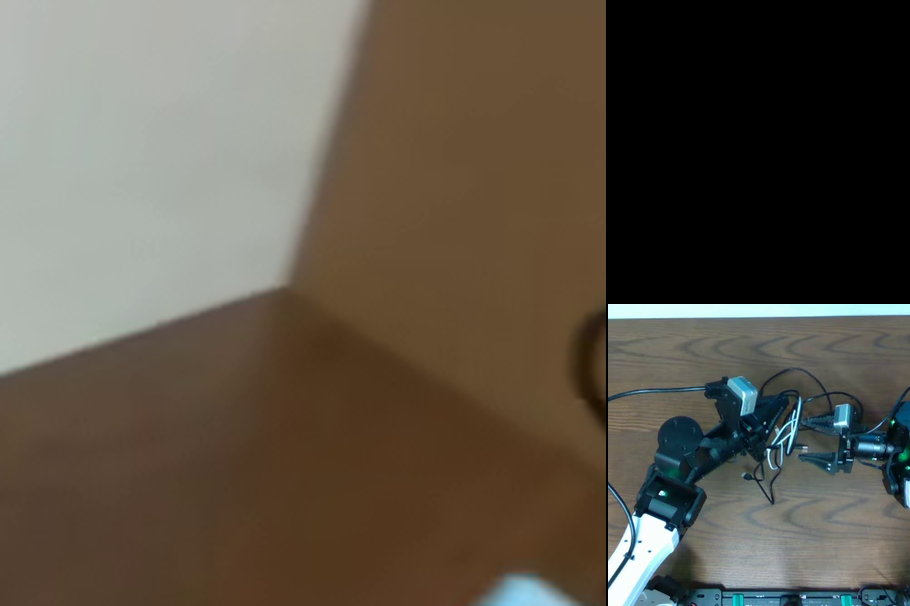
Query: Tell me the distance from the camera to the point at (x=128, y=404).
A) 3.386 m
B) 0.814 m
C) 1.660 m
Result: B
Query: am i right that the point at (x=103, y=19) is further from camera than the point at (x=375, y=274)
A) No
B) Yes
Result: A
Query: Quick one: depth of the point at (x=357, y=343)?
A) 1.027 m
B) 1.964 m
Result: A
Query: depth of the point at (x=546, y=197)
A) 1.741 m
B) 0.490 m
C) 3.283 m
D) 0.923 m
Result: D
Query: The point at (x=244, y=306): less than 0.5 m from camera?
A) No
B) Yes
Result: A
